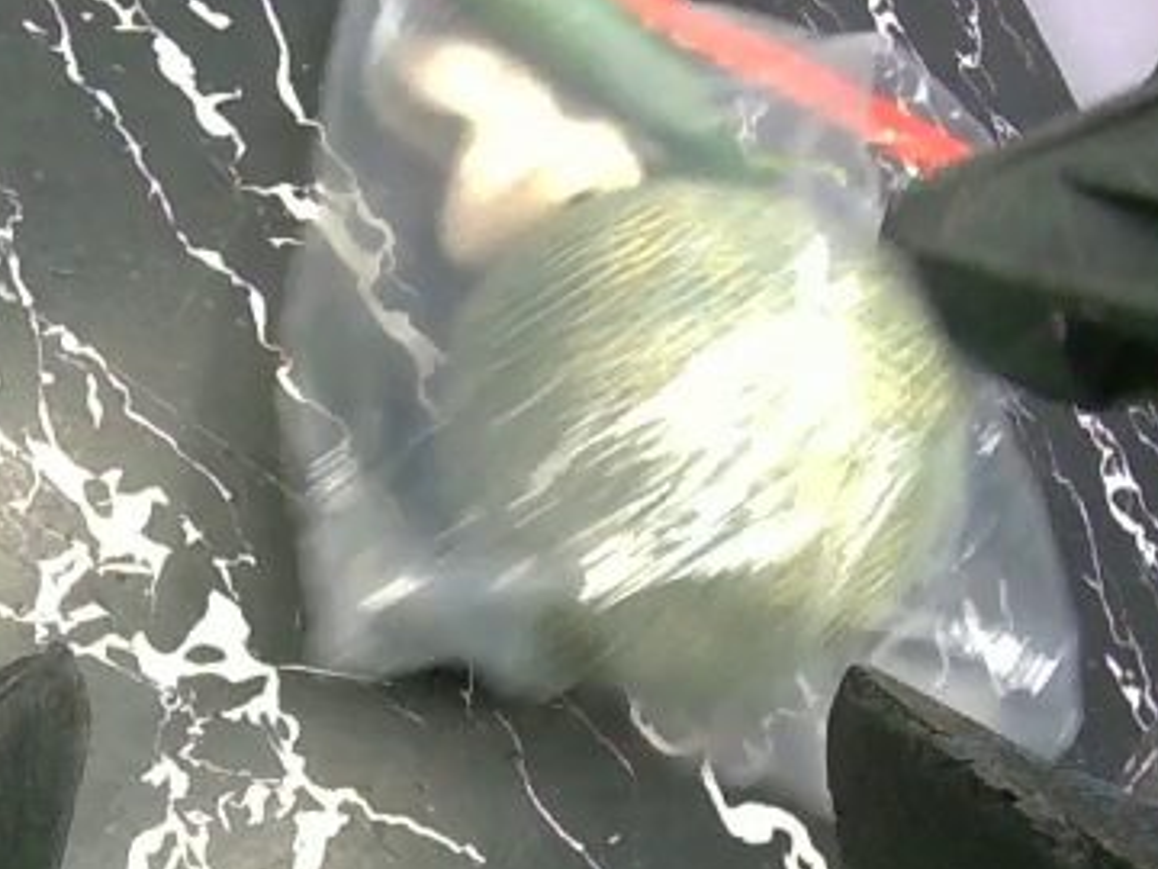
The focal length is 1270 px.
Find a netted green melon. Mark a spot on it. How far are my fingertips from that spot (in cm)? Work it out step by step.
Where the fingertips would meet: at (447, 696), depth ≈ 14.9 cm
Netted green melon: at (712, 413), depth ≈ 24.6 cm
Ahead = object depth − fingertip depth = 24.6 − 14.9 = 9.7 cm
Right of the fingertips ≈ 5.0 cm
Down from the fingertips ≈ -4.3 cm
Total distance = √(ahead² + right² + down²) = √(9.7² + 5.0² + (-4.3)²) = 11.7 cm
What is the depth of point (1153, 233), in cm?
25.2
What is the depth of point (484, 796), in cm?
32.2
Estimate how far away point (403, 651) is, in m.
0.308
